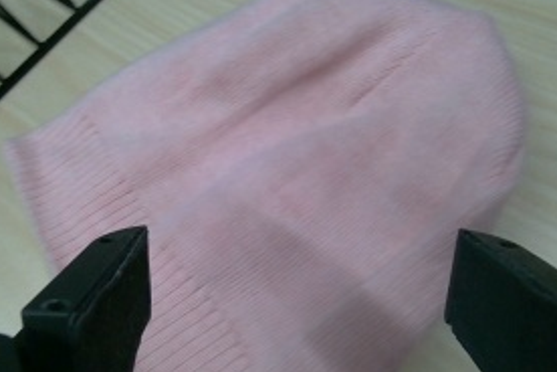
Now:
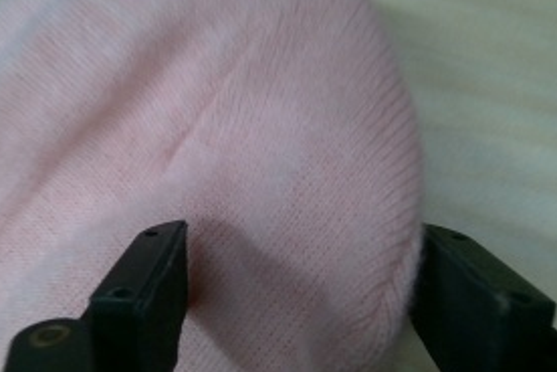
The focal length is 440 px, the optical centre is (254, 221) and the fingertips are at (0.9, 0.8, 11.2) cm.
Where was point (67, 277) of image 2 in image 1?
[259, 172]
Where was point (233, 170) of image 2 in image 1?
[398, 112]
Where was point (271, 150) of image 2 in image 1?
[428, 102]
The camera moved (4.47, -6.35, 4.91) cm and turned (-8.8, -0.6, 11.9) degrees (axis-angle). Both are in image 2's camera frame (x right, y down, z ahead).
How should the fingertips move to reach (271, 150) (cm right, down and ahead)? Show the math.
In image 1: (428, 102)
Lens distortion: small
Without the rotation = (428, 102) rotated by (8.8, 0.6, -11.9) degrees = (407, -12)
Parallax in y = -12 - 150 = -162 px
Pixels from centre = -12 - 221 = -233 px
Depth = (focal length * move down - pixels from centre * move ahead) / parallax = (440 * (-6.35) - (-233) * 4.91) / (-162) = (-2794 - (-1144.03)) / (-162) = -1649.97 / (-162) = 10.2 cm
Right of the camera = (x - centre x) * depth / focal length = (271 - 254) * 10.2 / 440 = 0.4 cm
Down from the camera = (y - centre y) * depth / focal length = (150 - 221) * 10.2 / 440 = -1.6 cm
From the fingertips = (right, down, depth) - fingertips = (0.4, -1.6, 10.2) - (0.9, 0.8, 11.2) = (-0.5, -2.4, -1.0) cm
If I closed now, would that point be between the fingertips? no
